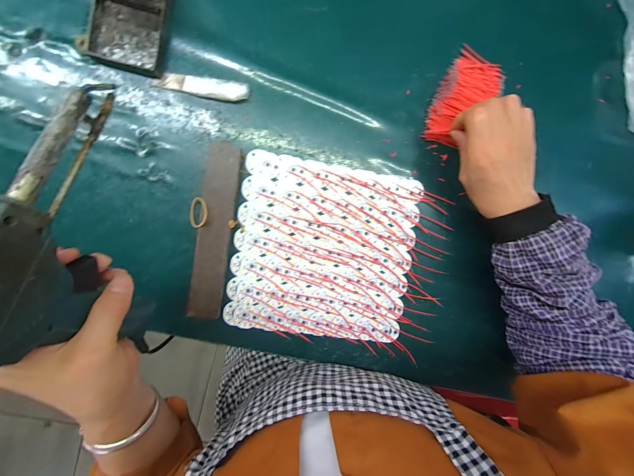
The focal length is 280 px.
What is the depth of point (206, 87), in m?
0.307
